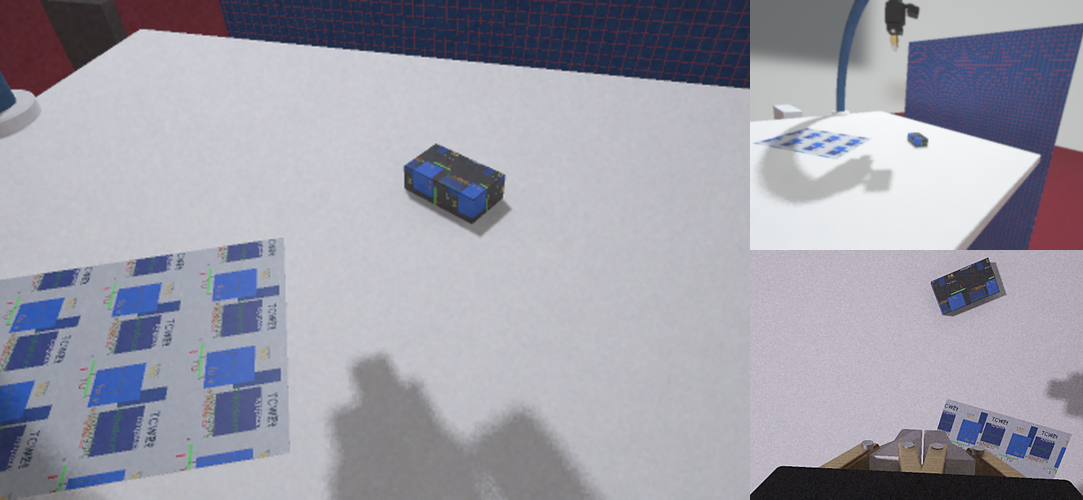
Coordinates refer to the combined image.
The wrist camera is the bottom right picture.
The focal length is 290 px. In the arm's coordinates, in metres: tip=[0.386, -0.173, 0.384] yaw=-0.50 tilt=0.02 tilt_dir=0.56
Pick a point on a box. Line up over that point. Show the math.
Box: pixel (964, 286)
Spot straight below the gripper: (923, 358)
Error right in the image ≈ 0.053 m
Error up in the image ≈ 0.107 m
Image right, in the arm's axes = (cos(yaw), sin(yaw)) = (cos(-0.50), sin(-0.50)) = (0.878, -0.479)
Image up, in the arm's axes = (-sin(yaw), cos(yaw)) = (0.479, 0.878)
Move = error right × image right + error up × image up = 0.053 × (0.878, -0.479) + 0.107 × (0.479, 0.878) = (0.098, 0.069) m
Target = tip + move = (0.386, -0.173) + (0.098, 0.069) = (0.484, -0.104) m
Distance to move = √(0.098² + 0.069²) = 0.120 m
Lined up before moving (within 0.02 m)? 0.120 ≥ 0.02, so no
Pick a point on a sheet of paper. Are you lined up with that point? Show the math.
Sheet of paper: pixel (1006, 438)
Spot straight below the gripper: (923, 358)
Error right in the image ≈ 0.140 m
Error up in the image ≈ -0.124 m
Image right, in the arm's axes = (cos(yaw), sin(yaw)) = (cos(-0.50), sin(-0.50)) = (0.878, -0.479)
Image up, in the arm's axes = (-sin(yaw), cos(yaw)) = (0.479, 0.878)
Move = error right × image right + error up × image up = 0.140 × (0.878, -0.479) + (-0.124) × (0.479, 0.878) = (0.064, -0.176) m
Target = tip + move = (0.386, -0.173) + (0.064, -0.176) = (0.450, -0.349) m
Distance to move = √(0.064² + (-0.176)²) = 0.187 m
Lined up (within 0.02 m)? 0.187 ≥ 0.02, so no
